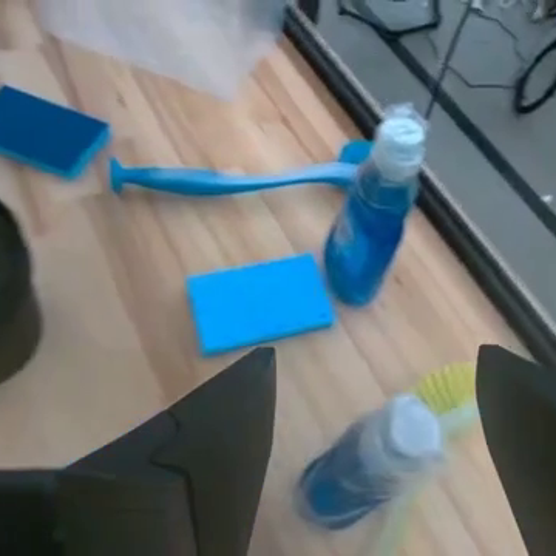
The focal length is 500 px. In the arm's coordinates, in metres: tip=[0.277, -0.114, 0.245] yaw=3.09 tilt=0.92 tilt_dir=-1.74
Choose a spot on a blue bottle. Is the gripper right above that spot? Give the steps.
Blue bottle: pixel (369, 454)
Going straight down, the gripper lands at: (292, 511)
Error right in the picture ≈ 0.023 m
Error up in the picture ≈ 0.007 m
Picture right, in the arm's axes = (cos(yaw), sin(yaw)) = (cos(3.09), sin(3.09)) = (-0.999, 0.052)
Picture up, in the arm's axes = (-sin(yaw), cos(yaw)) = (-0.052, -0.999)
Move = error right × picture right + error up × picture up = 0.023 × (-0.999, 0.052) + 0.007 × (-0.052, -0.999) = (-0.023, -0.006) m
Target = tip + move = (0.277, -0.114) + (-0.023, -0.006) = (0.254, -0.120) m
Length of the move = √((-0.023)² + (-0.006)²) = 0.024 m
Lined up (within 0.02 m)? 0.024 ≥ 0.02, so no
